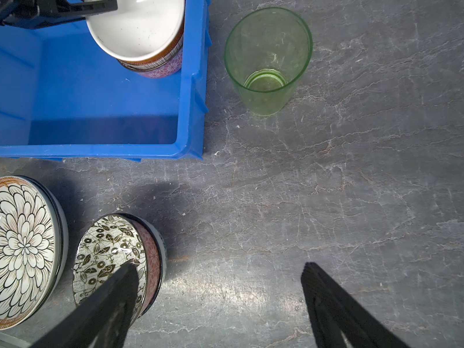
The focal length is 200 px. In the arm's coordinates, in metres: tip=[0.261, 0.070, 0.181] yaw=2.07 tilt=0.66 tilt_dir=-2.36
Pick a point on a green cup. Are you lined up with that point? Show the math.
Green cup: at (260, 76)
Going straight down, the gripper lands at: (245, 228)
Gap right in the picture ~ 0.028 m
Gap up in the picture ~ 0.197 m
Picture right, in the arm's axes = (cos(yaw), sin(yaw)) = (cos(2.07), sin(2.07)) = (-0.479, 0.878)
Picture up, in the arm's axes = (-sin(yaw), cos(yaw)) = (-0.878, -0.479)
Move = gap right * picture right + gap up * picture up = 0.028 * (-0.479, 0.878) + 0.197 * (-0.878, -0.479) = (-0.186, -0.070) m
Goal = tip + move = (0.261, 0.070) + (-0.186, -0.070) = (0.075, 0.000) m
Length of the move = sqrt((-0.186)**2 + (-0.070)**2) = 0.199 m
Lined up (within 0.02 m)? 0.199 >= 0.02, so no
